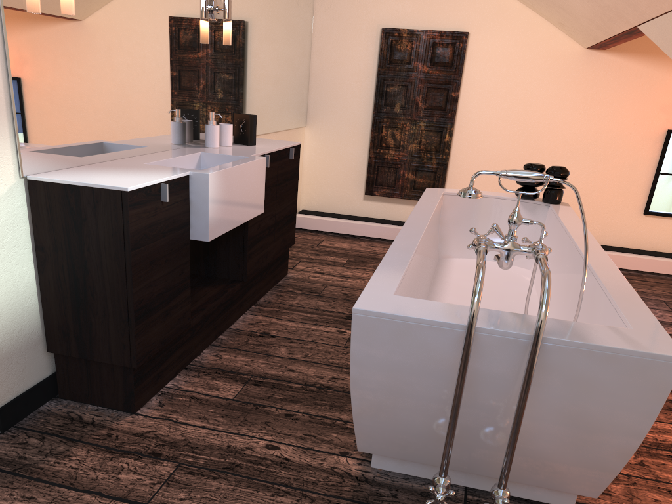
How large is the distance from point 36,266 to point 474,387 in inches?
59.6

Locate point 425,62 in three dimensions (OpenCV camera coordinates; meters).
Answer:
(0.69, -1.63, 4.45)

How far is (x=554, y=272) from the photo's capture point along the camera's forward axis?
8.77ft

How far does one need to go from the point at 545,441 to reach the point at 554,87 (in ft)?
11.4

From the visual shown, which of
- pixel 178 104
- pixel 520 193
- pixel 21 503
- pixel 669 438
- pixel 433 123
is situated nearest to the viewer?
pixel 520 193

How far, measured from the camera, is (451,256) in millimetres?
3364

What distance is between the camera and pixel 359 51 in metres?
4.60

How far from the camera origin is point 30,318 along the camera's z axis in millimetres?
2027

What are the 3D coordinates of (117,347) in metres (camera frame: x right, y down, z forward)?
(-0.77, 0.25, 2.04)

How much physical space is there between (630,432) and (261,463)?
112 cm

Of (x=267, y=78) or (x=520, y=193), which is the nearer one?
(x=520, y=193)

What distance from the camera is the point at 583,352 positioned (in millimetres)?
1411

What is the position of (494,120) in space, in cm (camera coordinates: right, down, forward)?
(123, -120, 451)

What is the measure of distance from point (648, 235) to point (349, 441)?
3515mm

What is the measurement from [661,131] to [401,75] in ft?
6.42

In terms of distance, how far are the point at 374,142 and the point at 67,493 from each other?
11.9ft

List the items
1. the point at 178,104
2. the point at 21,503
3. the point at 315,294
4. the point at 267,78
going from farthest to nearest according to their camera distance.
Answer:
1. the point at 267,78
2. the point at 315,294
3. the point at 178,104
4. the point at 21,503

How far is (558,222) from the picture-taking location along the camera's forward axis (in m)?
2.86

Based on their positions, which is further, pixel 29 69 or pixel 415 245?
pixel 415 245

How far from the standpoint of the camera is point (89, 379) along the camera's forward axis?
214cm

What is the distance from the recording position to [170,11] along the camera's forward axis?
2581 millimetres

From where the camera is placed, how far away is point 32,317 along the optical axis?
2.04 m

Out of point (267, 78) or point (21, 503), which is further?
point (267, 78)
